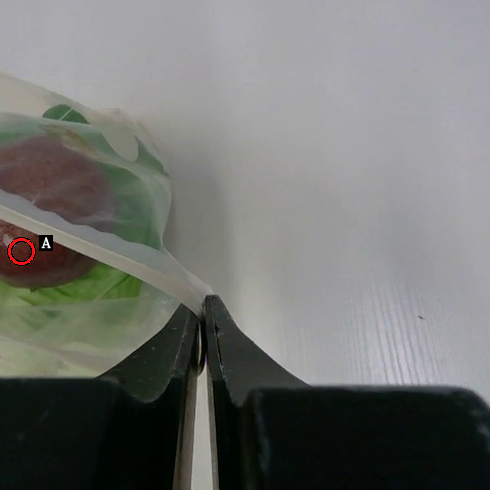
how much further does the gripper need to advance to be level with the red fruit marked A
Around 30 mm.
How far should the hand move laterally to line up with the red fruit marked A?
78 mm to the left.
